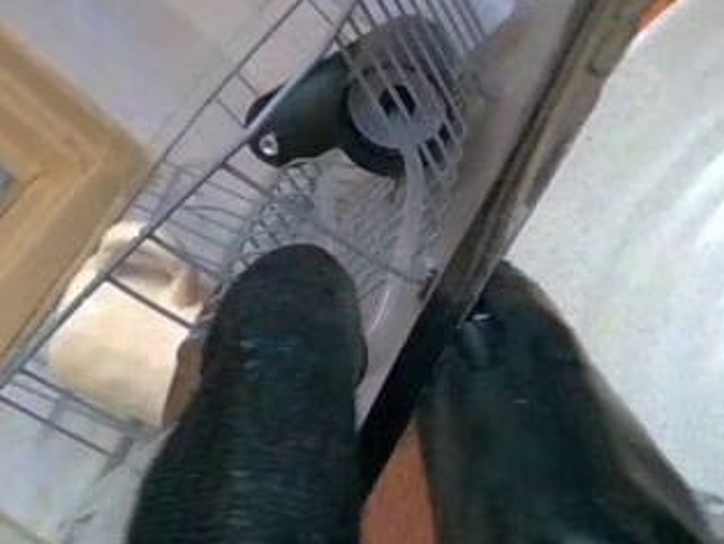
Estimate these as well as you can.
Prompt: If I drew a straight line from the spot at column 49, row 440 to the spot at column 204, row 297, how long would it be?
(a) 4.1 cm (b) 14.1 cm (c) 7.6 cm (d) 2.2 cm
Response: (b) 14.1 cm

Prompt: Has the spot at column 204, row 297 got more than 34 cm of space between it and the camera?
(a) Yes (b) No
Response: (a) Yes

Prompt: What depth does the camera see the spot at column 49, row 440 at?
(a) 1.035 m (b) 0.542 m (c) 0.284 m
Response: (b) 0.542 m

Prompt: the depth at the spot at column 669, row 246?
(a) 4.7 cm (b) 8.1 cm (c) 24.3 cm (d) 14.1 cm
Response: (c) 24.3 cm

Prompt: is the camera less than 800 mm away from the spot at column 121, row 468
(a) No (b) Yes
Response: (b) Yes

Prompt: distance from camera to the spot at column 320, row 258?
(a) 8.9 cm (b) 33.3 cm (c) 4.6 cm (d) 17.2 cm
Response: (a) 8.9 cm

